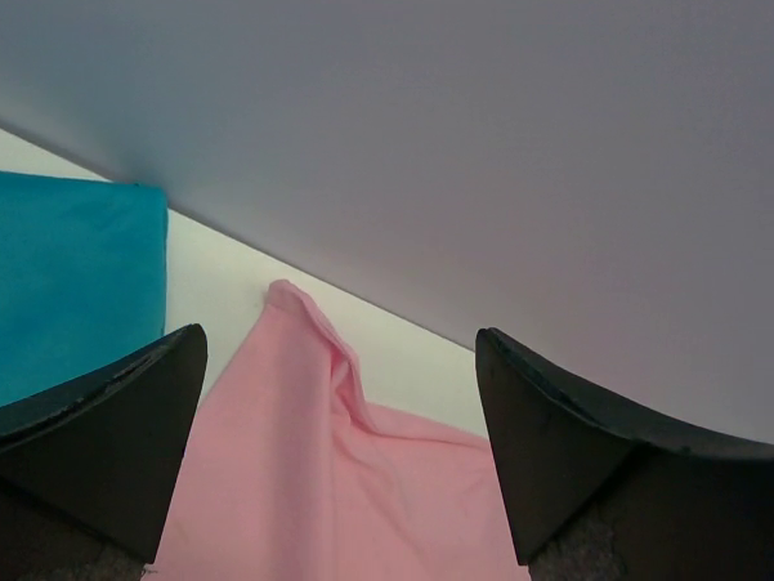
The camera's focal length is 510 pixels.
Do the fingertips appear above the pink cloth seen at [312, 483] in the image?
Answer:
yes
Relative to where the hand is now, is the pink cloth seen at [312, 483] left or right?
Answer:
left
